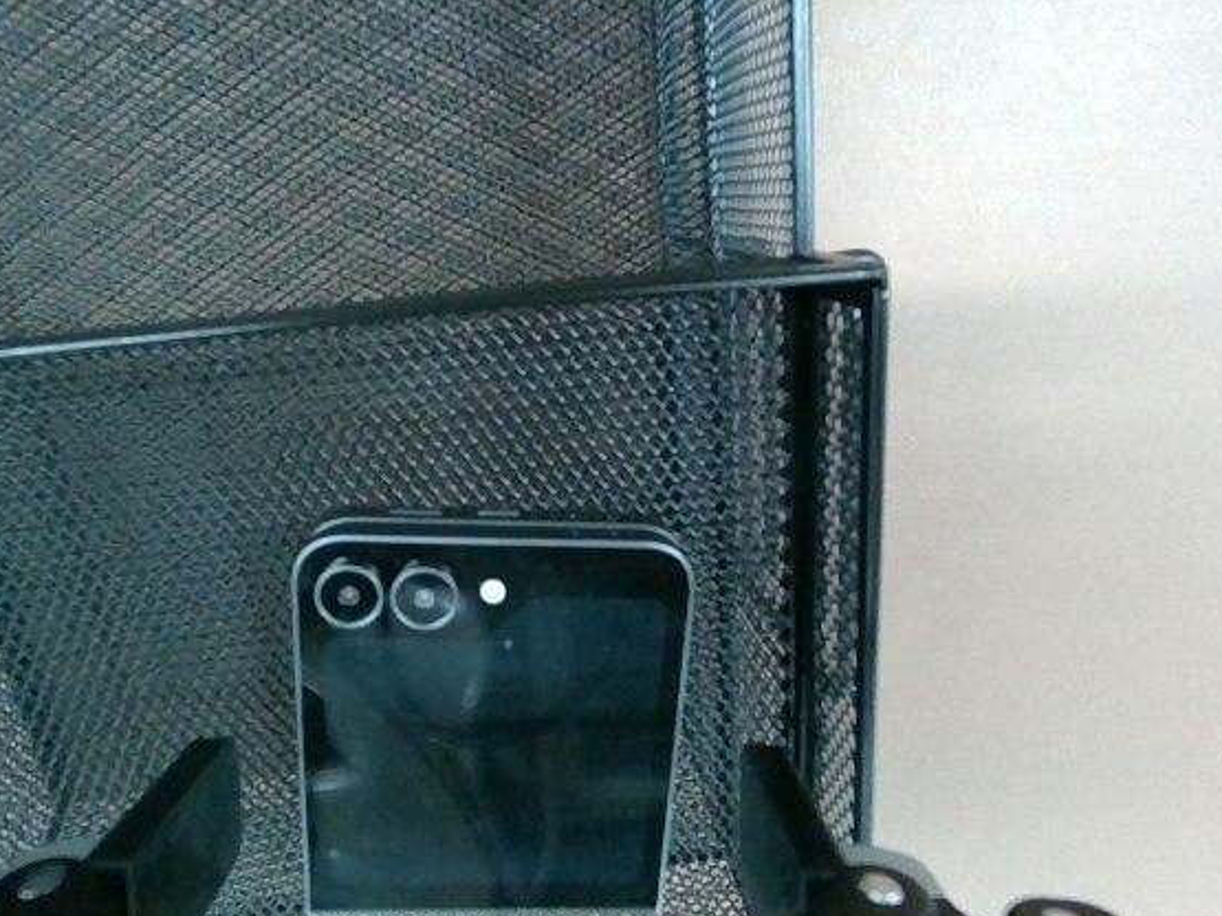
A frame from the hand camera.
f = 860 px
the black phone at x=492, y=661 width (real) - 7.1cm
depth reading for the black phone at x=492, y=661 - 15.4cm
